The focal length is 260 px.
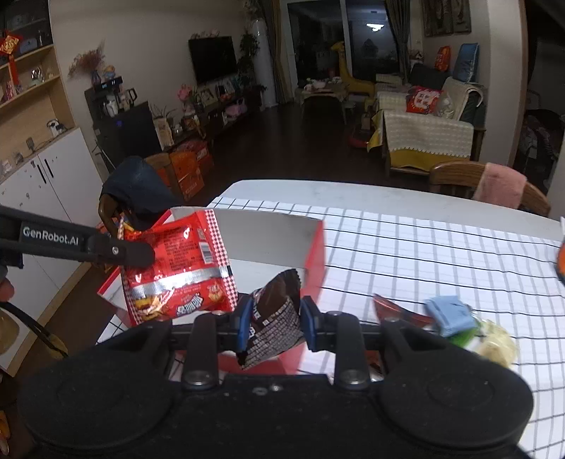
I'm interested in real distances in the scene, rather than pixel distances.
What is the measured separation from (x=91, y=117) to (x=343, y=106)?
2.768 metres

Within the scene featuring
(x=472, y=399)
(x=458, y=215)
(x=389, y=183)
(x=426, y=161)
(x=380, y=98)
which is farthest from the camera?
(x=380, y=98)

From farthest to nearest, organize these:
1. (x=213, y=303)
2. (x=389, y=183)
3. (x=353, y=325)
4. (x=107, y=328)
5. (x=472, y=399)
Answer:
(x=389, y=183) > (x=107, y=328) > (x=213, y=303) > (x=353, y=325) > (x=472, y=399)

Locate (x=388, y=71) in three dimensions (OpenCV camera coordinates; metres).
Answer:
(1.926, -2.935, 3.530)

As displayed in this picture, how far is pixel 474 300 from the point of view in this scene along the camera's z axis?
1.053 feet

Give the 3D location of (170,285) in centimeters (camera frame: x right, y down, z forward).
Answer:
(-8.7, 3.5, 20.0)

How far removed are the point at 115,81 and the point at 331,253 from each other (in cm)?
247.3

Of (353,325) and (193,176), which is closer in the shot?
(353,325)

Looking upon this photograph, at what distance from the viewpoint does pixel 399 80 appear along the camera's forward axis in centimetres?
338.3

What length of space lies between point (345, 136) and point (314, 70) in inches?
90.18

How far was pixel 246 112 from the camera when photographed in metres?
3.615

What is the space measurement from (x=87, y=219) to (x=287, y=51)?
420.0 centimetres

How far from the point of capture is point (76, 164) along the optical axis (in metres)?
1.433

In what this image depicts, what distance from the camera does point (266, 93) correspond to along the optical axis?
13.408 feet

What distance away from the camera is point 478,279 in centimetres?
34.7

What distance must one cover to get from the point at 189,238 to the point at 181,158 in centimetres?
202.8

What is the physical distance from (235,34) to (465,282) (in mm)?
4619

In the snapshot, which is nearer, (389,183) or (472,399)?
(472,399)

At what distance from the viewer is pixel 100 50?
1443 mm

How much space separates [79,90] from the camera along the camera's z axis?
1.493 meters

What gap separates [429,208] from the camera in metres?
0.501

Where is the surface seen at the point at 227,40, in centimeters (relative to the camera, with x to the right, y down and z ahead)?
(-76.6, -310.3, 313.2)
